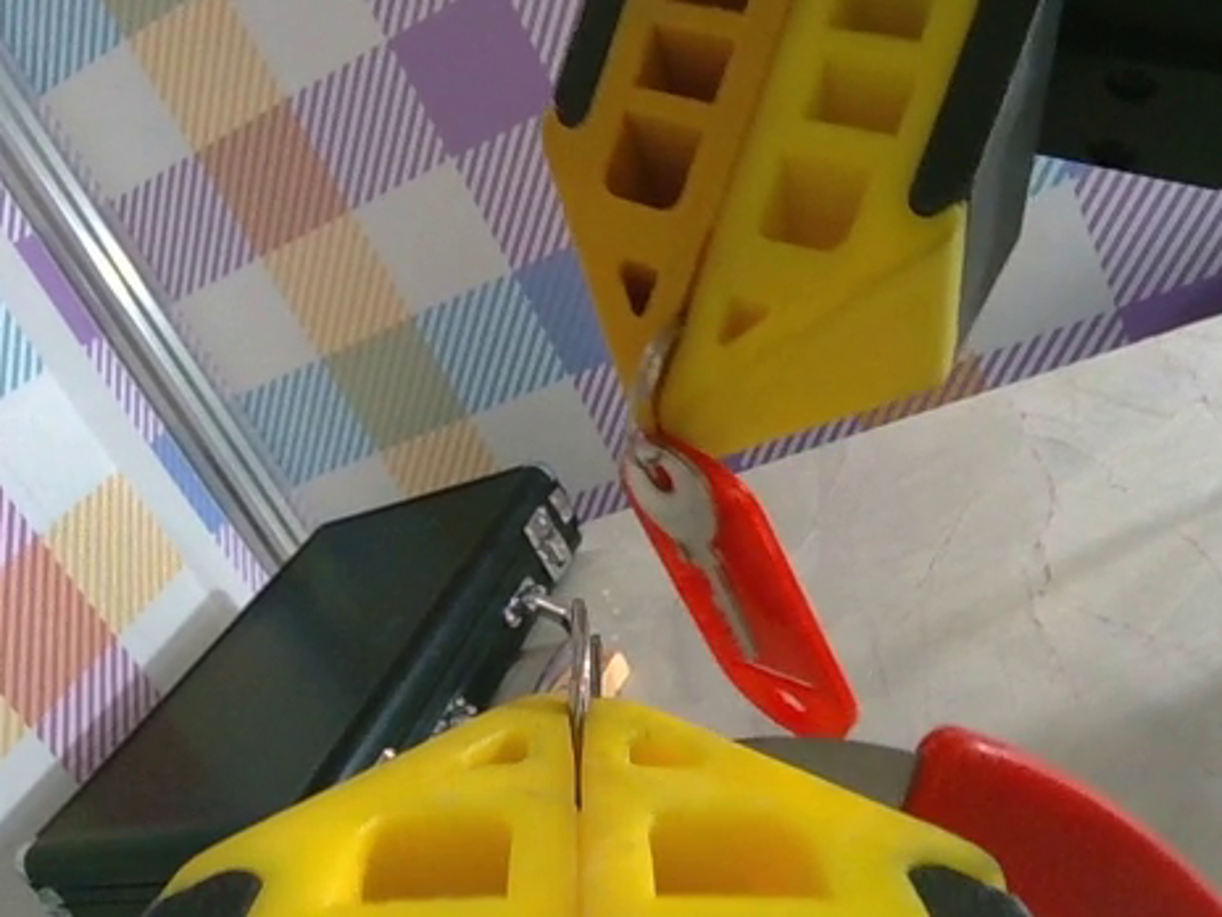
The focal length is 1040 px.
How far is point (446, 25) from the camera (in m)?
0.668
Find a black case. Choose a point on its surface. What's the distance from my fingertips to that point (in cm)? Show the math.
Where the fingertips would meet: at (578, 764), depth ≈ 9.3 cm
Black case: at (377, 633), depth ≈ 53.7 cm
Forward = object depth − fingertip depth = 53.7 − 9.3 = 44.4 cm
Right of the fingertips ≈ -10.0 cm
Down from the fingertips ≈ 10.1 cm
Straight-line distance = √(forward² + right² + down²) = √(44.4² + (-10.0)² + 10.1²) = 46.6 cm
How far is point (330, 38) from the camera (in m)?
0.689
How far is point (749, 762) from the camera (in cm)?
7.8
